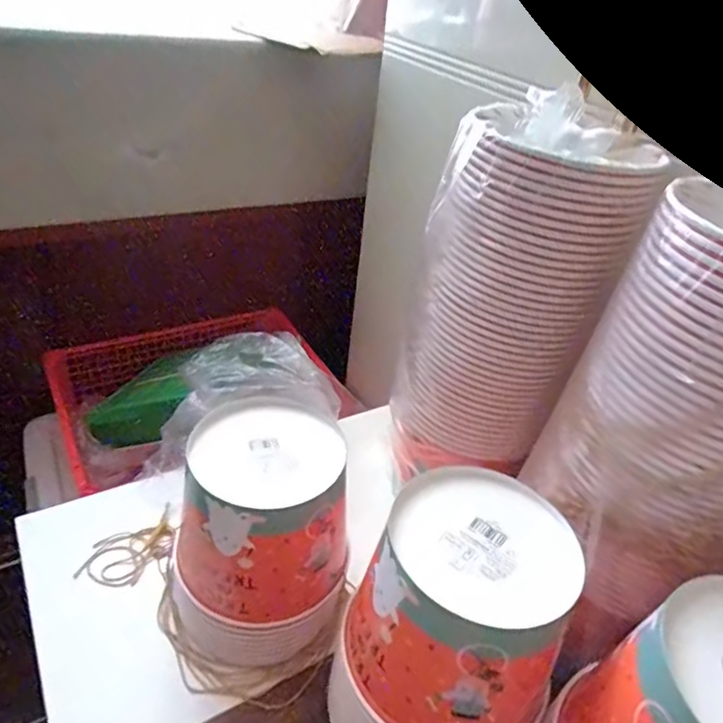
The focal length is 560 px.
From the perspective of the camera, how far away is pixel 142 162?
0.940 m

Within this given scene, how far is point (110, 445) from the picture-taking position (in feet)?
2.899

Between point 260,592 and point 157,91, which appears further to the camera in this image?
point 157,91

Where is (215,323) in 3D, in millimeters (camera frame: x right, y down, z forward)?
(-298, -78, 1136)

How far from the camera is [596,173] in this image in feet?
1.381

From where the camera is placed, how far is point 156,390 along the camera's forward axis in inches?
35.47

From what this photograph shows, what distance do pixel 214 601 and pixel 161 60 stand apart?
2.419ft

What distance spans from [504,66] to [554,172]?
1776 mm

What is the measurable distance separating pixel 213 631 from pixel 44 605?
0.528 feet

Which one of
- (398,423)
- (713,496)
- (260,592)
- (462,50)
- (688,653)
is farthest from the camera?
(462,50)

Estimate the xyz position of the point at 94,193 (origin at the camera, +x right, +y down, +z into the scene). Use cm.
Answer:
(-44.3, -27.9, 92.1)

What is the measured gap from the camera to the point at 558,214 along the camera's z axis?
44.7 cm

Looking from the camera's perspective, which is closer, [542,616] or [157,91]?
[542,616]

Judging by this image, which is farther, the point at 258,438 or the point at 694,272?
the point at 258,438

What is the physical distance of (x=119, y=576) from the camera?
557mm

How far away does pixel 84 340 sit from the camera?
950mm

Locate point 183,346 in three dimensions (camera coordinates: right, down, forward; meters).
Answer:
(-0.358, -0.030, 1.119)

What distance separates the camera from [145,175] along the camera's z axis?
97.2 cm

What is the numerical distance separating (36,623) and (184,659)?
0.144 m

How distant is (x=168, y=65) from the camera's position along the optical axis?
821mm

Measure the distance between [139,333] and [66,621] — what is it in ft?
1.955

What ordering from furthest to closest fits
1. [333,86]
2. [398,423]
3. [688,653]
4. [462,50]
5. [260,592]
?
1. [462,50]
2. [333,86]
3. [398,423]
4. [260,592]
5. [688,653]

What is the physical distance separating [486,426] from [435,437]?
0.056 metres
